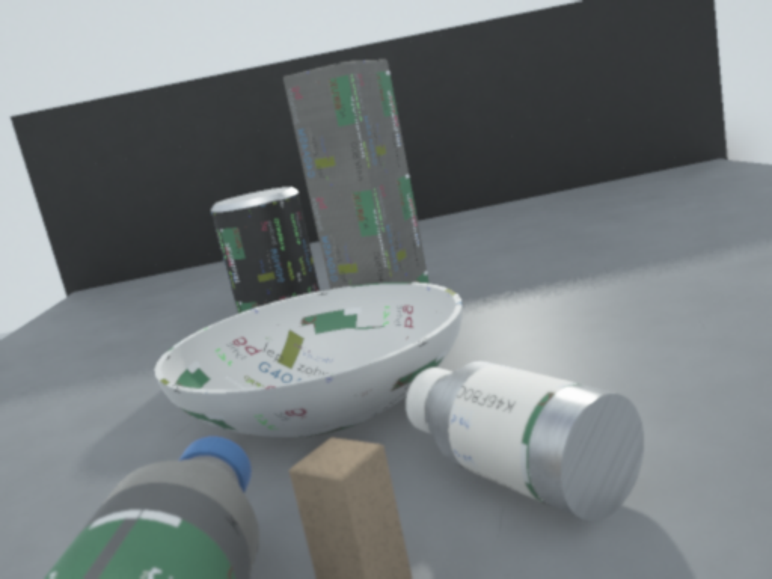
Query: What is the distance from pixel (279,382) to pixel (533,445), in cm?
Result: 23 cm.
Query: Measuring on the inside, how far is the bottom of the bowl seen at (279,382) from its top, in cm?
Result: 4 cm.
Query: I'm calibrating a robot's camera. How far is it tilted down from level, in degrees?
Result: 14 deg.
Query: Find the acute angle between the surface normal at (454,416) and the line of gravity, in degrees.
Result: 63 deg.
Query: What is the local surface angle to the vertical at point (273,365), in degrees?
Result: 55 deg.
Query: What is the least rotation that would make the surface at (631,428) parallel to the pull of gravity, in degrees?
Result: 0 deg.
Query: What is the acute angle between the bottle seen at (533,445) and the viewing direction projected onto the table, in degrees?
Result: 33 deg.
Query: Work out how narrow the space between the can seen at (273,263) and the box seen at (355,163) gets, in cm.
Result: 6 cm.
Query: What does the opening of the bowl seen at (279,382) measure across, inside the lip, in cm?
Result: 17 cm.
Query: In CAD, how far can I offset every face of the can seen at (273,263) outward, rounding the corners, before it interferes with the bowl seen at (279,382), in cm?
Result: 10 cm.
